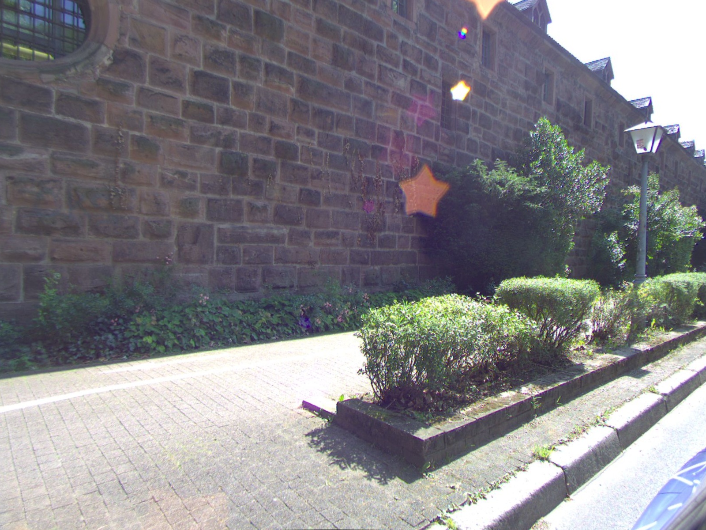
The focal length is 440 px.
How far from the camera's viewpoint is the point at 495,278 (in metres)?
11.5

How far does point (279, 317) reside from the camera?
6857 millimetres

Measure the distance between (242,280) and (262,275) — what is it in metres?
0.46

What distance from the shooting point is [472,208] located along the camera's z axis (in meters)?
10.7

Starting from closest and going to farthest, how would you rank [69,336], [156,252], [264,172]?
[69,336] → [156,252] → [264,172]

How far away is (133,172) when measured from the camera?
647 centimetres

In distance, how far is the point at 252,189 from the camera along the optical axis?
25.9 ft

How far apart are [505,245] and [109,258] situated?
29.3 ft

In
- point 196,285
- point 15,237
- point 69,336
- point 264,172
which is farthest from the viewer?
point 264,172

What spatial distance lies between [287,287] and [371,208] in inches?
111

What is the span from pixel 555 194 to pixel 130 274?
10.5 m

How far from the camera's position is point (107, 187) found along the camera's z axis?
6258 millimetres

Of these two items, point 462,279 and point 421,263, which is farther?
point 462,279

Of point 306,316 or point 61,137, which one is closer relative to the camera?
point 61,137

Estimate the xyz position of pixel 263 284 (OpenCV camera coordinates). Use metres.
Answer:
(-1.69, 0.35, 8.14)

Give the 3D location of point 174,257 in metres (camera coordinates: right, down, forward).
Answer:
(-2.90, -0.11, 7.00)

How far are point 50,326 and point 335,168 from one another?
5.97 m

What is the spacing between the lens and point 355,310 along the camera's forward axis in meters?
8.04

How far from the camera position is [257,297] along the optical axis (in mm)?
8104

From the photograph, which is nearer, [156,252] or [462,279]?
[156,252]

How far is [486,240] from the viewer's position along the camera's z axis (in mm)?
11051

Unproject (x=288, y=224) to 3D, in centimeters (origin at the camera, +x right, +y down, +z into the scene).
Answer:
(-126, -77, 855)

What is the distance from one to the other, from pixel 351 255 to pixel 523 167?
639 cm
